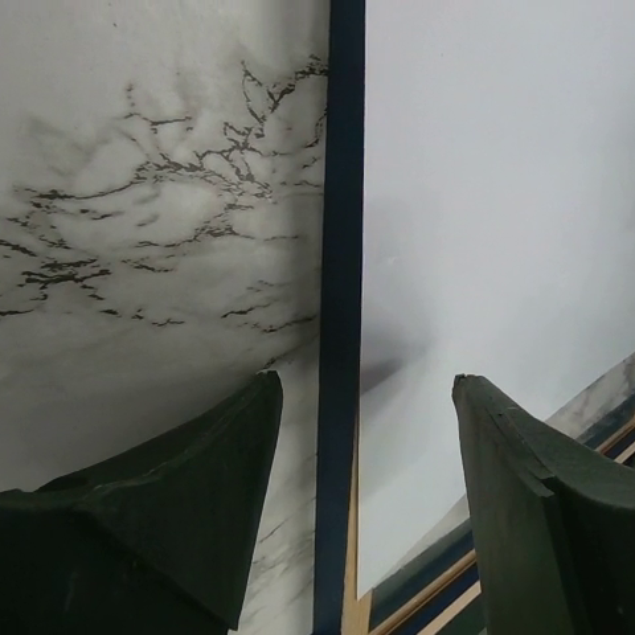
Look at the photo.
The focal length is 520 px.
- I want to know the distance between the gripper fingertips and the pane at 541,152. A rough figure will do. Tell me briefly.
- From the end effector fingertips to the pane at 541,152 it is 12 cm.
